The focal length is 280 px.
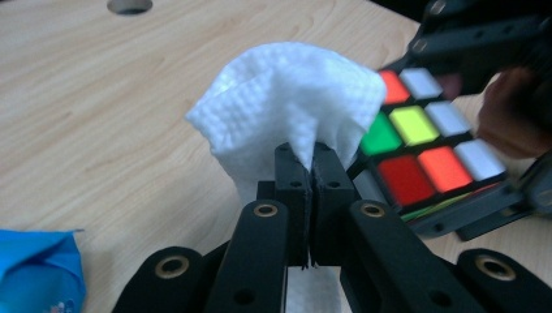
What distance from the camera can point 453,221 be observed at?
10.0cm

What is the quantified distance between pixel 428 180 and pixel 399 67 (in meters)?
0.062

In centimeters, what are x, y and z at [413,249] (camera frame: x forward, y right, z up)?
(5.7, 2.8, -1.9)

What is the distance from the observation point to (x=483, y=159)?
0.100m

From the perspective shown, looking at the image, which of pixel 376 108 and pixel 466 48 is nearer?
pixel 376 108

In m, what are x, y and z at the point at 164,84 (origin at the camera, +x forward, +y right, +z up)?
(0.261, -0.103, 0.067)

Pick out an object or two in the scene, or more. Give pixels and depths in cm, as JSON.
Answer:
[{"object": "white wipe", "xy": [287, 111], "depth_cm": 9.2}]

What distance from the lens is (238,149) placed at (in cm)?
10.3

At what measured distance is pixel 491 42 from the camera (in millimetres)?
118

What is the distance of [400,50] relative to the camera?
0.343 m

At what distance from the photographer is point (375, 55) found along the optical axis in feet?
1.080

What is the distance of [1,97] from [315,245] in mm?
289

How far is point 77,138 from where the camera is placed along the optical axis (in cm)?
21.6

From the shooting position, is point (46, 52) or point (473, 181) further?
point (46, 52)

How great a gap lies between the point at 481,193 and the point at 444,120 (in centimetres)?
2.9

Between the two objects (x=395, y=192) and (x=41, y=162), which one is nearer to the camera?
(x=395, y=192)

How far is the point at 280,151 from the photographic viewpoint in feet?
0.317

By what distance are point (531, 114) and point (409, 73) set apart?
0.296 feet
